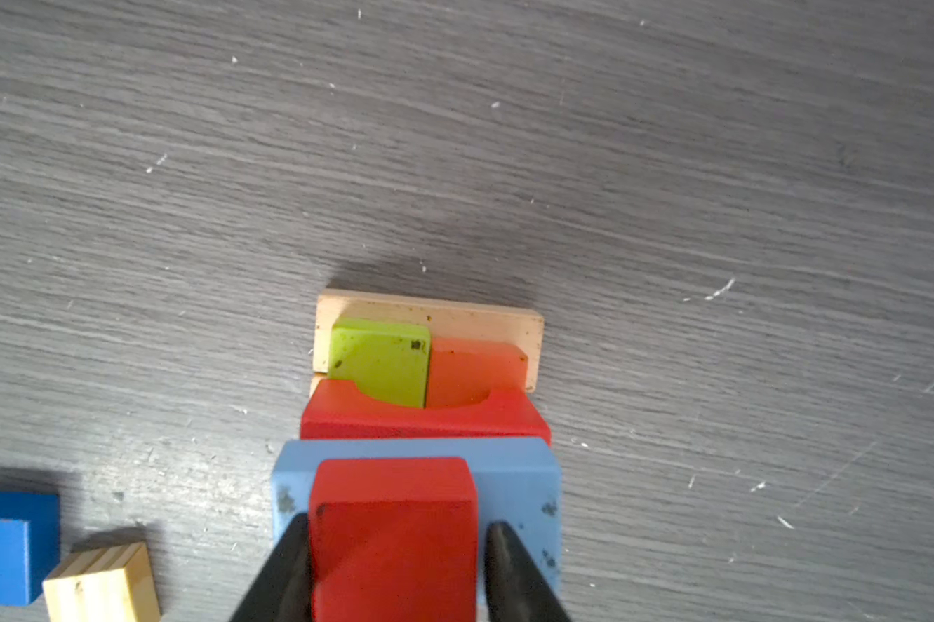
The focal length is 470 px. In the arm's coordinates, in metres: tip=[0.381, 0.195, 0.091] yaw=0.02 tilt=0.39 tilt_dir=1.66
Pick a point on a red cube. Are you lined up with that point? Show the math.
Red cube: pixel (394, 564)
Spot straight below the gripper: (408, 542)
Offset right in the picture ≈ -0.002 m
Offset up in the picture ≈ 0.005 m (measured in the arm's xy plane; from this camera angle, the point appears below the landing spot)
Picture right, in the arm's axes = (cos(yaw), sin(yaw)) = (cos(0.02), sin(0.02)) = (1.000, 0.020)
Picture up, in the arm's axes = (-sin(yaw), cos(yaw)) = (-0.020, 1.000)
Move = offset right × picture right + offset up × picture up = -0.002 × (1.000, 0.020) + 0.005 × (-0.020, 1.000) = (-0.002, 0.005) m
Target = tip + move = (0.381, 0.195) + (-0.002, 0.005) = (0.379, 0.200) m
Distance to move = √((-0.002)² + 0.005²) = 0.005 m
Lined up (within 0.02 m)? 0.005 < 0.02, so yes
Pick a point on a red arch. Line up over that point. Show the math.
Red arch: pixel (424, 422)
Spot straight below the gripper: (408, 542)
Offset right in the picture ≈ 0.003 m
Offset up in the picture ≈ 0.014 m
Picture right, in the arm's axes = (cos(yaw), sin(yaw)) = (cos(0.02), sin(0.02)) = (1.000, 0.020)
Picture up, in the arm's axes = (-sin(yaw), cos(yaw)) = (-0.020, 1.000)
Move = offset right × picture right + offset up × picture up = 0.003 × (1.000, 0.020) + 0.014 × (-0.020, 1.000) = (0.003, 0.014) m
Target = tip + move = (0.381, 0.195) + (0.003, 0.014) = (0.384, 0.209) m
Distance to move = √(0.003² + 0.014²) = 0.014 m
Lined up to begin with (within 0.02 m)? 0.014 < 0.02, so yes
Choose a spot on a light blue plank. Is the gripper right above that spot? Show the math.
Light blue plank: pixel (522, 483)
Spot straight below the gripper: (408, 542)
Offset right in the picture ≈ 0.023 m
Offset up in the picture ≈ 0.011 m
Picture right, in the arm's axes = (cos(yaw), sin(yaw)) = (cos(0.02), sin(0.02)) = (1.000, 0.020)
Picture up, in the arm's axes = (-sin(yaw), cos(yaw)) = (-0.020, 1.000)
Move = offset right × picture right + offset up × picture up = 0.023 × (1.000, 0.020) + 0.011 × (-0.020, 1.000) = (0.023, 0.011) m
Target = tip + move = (0.381, 0.195) + (0.023, 0.011) = (0.404, 0.206) m
Distance to move = √(0.023² + 0.011²) = 0.025 m
Lined up (within 0.02 m)? 0.025 ≥ 0.02, so no
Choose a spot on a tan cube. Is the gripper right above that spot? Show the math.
Tan cube: pixel (101, 601)
Spot straight below the gripper: (408, 542)
Offset right in the picture ≈ -0.109 m
Offset up in the picture ≈ -0.062 m
Picture right, in the arm's axes = (cos(yaw), sin(yaw)) = (cos(0.02), sin(0.02)) = (1.000, 0.020)
Picture up, in the arm's axes = (-sin(yaw), cos(yaw)) = (-0.020, 1.000)
Move = offset right × picture right + offset up × picture up = -0.109 × (1.000, 0.020) + (-0.062) × (-0.020, 1.000) = (-0.108, -0.064) m
Target = tip + move = (0.381, 0.195) + (-0.108, -0.064) = (0.273, 0.131) m
Distance to move = √((-0.108)² + (-0.064)²) = 0.126 m
Lined up (within 0.02 m)? 0.126 ≥ 0.02, so no
